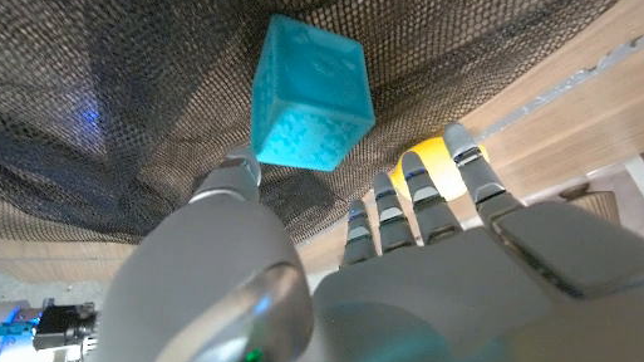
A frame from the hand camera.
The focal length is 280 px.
| camera range to the netting at (93, 82) | 6.7 inches |
| viewer distance to the point at (542, 5) | 5.8 inches |
| the point at (245, 10) vs the point at (58, 151) closest | the point at (245, 10) |
